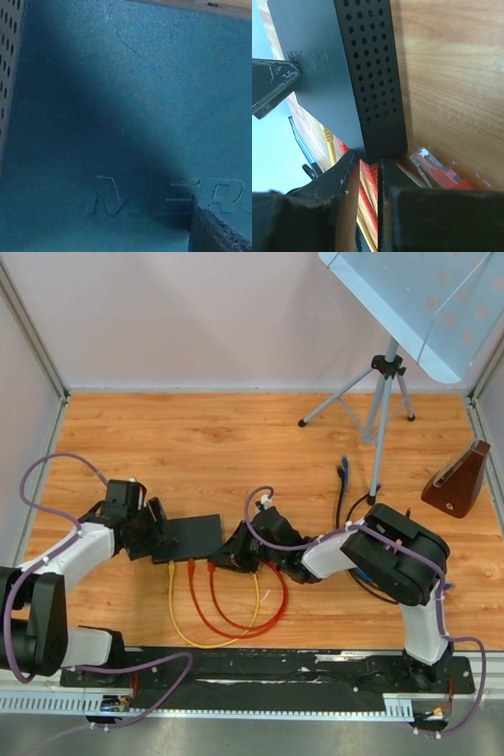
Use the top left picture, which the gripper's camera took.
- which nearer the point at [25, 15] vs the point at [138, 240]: point at [25, 15]
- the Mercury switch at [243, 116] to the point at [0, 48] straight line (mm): 63
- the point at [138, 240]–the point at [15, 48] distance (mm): 62
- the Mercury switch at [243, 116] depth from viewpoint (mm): 139
